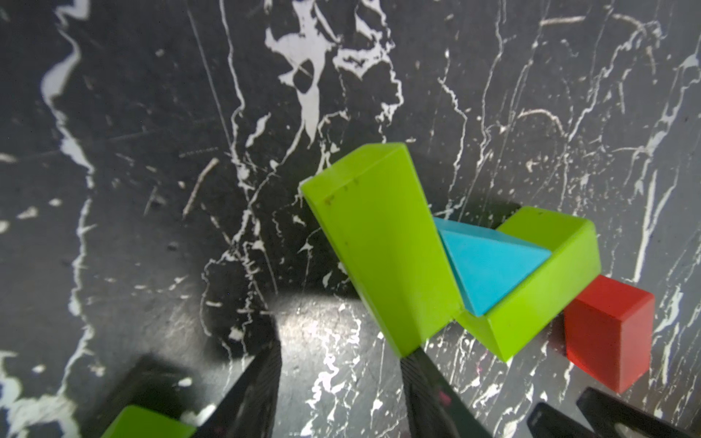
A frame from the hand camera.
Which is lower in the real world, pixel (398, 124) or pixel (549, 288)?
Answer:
pixel (398, 124)
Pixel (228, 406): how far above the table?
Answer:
28 mm
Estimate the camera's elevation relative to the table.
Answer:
85 mm
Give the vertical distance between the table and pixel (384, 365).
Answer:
0 mm
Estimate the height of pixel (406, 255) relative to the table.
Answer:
28 mm
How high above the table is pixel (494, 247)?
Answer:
26 mm
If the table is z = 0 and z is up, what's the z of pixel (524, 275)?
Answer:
28 mm
